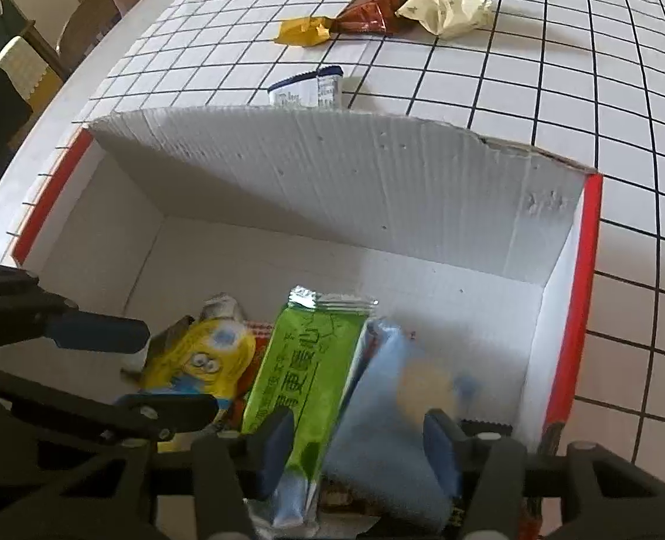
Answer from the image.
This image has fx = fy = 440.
How far does the camera sit from pixel 414,253 in millimetres? Tell me briefly. The camera is 247mm from pixel 414,253.
From this vantage point, how far off is pixel 432,209 in millimetres? Tell me briefly. Approximately 203mm.
Checking: how far is pixel 225,209 from my camera right now in millimetres? Tell me briefly. Pixel 225,209 sits about 280mm away.
What's the camera's distance to pixel 335,216 in millimetres? Tell me briefly. It's about 244mm away.
which is deeper pixel 548,37 or pixel 150,81
Tell me briefly. Pixel 150,81 is the more distant one.
